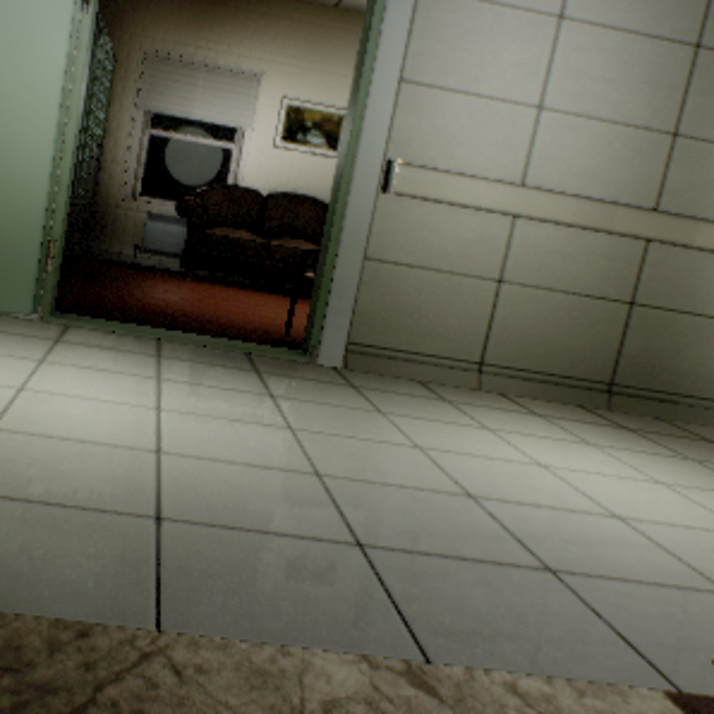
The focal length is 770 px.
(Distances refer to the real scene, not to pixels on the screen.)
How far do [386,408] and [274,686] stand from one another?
2.39m

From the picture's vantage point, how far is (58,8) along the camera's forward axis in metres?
3.61

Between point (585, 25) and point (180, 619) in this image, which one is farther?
point (585, 25)

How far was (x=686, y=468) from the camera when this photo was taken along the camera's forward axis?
371 centimetres

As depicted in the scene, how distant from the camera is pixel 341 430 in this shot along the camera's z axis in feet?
9.95

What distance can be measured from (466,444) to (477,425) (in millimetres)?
443

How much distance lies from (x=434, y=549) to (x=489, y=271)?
9.16ft

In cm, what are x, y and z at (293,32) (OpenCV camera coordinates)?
(-77, -377, 878)

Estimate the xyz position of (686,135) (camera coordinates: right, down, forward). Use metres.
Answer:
(1.81, -1.27, 4.72)

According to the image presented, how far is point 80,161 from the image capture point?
6.32m

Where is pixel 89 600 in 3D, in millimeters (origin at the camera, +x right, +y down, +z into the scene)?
(-496, 448, 1363)

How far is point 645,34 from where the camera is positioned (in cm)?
454

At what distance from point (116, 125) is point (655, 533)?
7.63m

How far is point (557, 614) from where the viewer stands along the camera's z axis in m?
1.82

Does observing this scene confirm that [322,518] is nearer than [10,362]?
Yes

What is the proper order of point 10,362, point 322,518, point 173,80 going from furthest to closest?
point 173,80 > point 10,362 > point 322,518

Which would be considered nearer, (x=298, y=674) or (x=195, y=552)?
(x=298, y=674)

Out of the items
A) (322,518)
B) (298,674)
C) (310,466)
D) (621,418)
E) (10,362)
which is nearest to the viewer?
(298,674)

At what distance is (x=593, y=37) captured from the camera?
4466 mm

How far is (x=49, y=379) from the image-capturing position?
9.20 ft

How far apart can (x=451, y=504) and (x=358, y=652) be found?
1033 millimetres

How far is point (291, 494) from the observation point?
2.18m

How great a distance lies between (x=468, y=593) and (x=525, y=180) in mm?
3185
